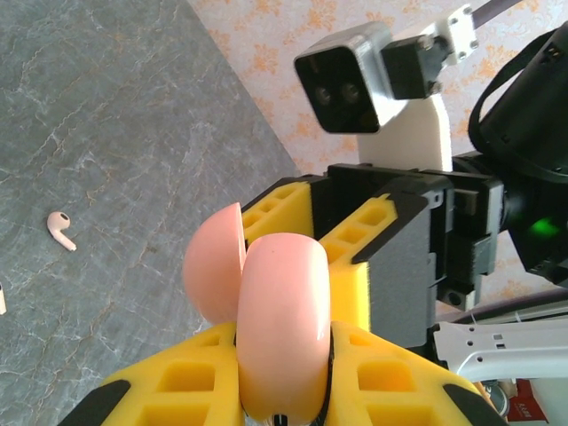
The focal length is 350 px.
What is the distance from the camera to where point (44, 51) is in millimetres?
325

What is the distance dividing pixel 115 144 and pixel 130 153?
0.052ft

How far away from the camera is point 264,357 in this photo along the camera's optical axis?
0.217 ft

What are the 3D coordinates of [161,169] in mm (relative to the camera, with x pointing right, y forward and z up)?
(-131, 384, 49)

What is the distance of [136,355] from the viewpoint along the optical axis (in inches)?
11.26

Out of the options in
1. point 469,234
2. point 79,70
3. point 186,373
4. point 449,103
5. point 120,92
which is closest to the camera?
point 186,373

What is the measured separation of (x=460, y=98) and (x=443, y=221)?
515 millimetres

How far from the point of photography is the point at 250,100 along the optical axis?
602 mm

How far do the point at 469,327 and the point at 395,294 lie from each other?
0.362m

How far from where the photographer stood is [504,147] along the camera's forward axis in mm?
182

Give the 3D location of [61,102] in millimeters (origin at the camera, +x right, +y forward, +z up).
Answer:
(-201, 319, 103)

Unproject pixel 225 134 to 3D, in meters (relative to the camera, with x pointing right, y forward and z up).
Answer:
(-0.078, 0.506, 0.115)

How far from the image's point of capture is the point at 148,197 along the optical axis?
1.168 ft

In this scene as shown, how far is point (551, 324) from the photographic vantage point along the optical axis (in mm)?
380

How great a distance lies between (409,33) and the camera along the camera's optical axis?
142 millimetres

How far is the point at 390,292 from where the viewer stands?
0.392ft

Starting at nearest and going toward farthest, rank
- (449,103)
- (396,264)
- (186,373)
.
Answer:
(186,373)
(396,264)
(449,103)

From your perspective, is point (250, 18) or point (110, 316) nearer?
point (110, 316)

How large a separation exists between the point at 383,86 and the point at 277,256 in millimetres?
105

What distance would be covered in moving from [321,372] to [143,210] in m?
0.314

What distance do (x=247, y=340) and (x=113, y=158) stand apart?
1.061 feet

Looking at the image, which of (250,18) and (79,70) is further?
(250,18)

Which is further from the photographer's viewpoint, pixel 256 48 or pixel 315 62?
pixel 256 48
